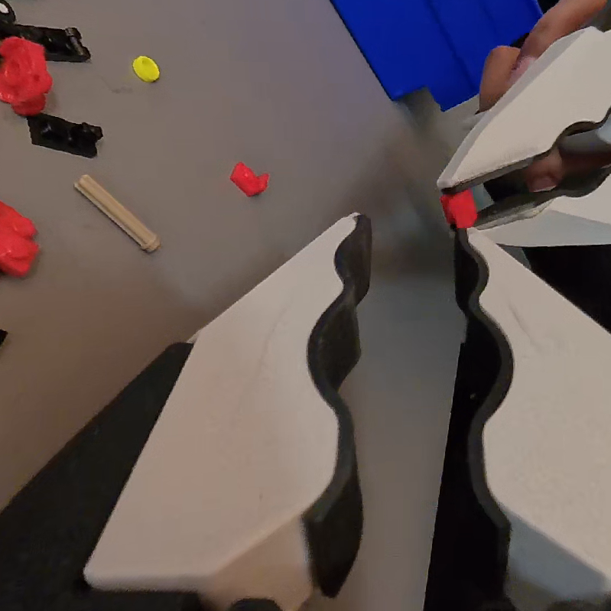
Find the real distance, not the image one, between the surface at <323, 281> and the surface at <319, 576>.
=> 2.0 inches.
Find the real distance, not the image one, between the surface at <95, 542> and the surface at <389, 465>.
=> 7.2 inches.
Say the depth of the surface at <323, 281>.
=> 4.4 inches.
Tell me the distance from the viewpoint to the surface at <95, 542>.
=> 2.9 inches.
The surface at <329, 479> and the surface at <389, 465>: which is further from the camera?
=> The surface at <389, 465>.
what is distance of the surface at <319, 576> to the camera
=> 2.9 inches.
